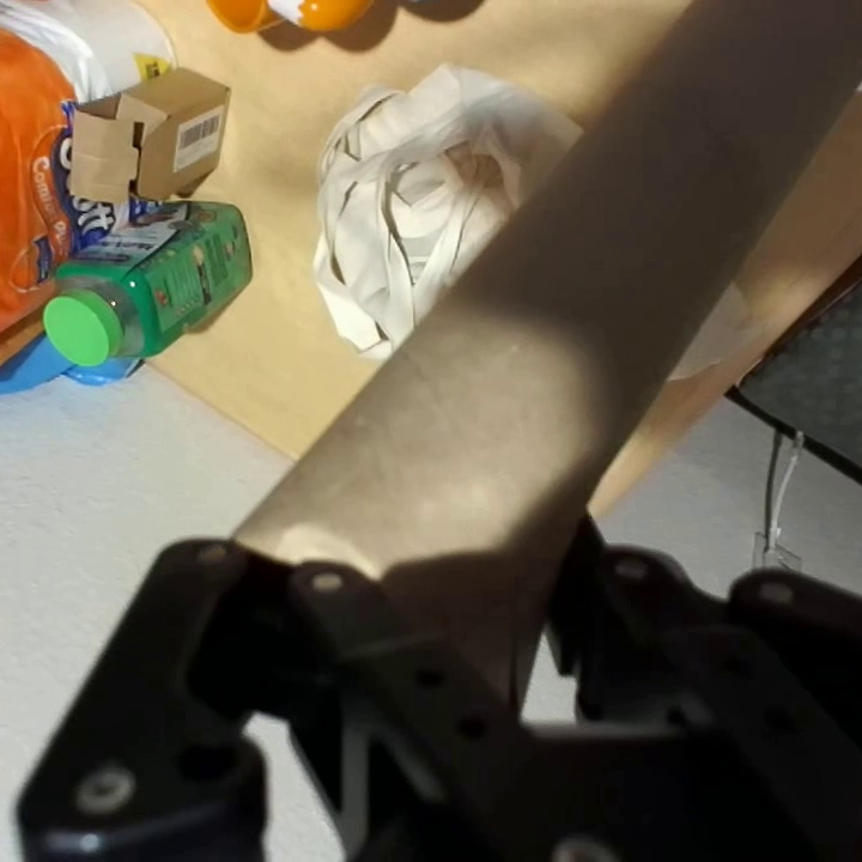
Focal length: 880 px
### How much is the width of the green bottle?
[A] 0.186 m [B] 0.101 m
B

### What's the camera depth reading for the small cardboard box?
[A] 0.686 m [B] 0.381 m [C] 0.211 m
A

